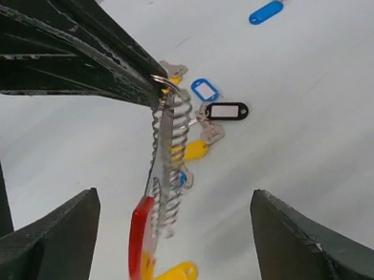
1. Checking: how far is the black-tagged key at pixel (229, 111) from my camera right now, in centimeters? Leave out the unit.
41.5
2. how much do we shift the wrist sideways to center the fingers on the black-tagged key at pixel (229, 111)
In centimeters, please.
right by 5.8
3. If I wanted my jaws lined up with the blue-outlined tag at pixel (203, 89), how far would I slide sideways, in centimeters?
right by 3.4
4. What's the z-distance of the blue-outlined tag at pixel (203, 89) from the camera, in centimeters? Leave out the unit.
45.4
